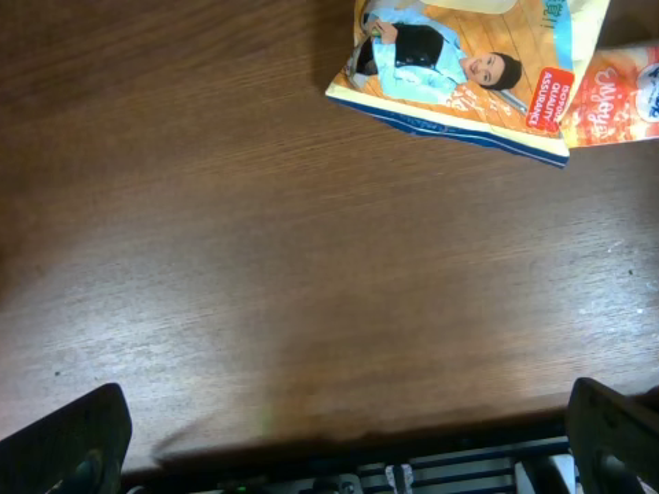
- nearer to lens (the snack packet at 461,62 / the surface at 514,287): The snack packet at 461,62.
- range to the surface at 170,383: 376 millimetres.
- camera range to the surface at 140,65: 280 millimetres.
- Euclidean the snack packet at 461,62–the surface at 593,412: 178 millimetres.
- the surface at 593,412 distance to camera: 83 millimetres.
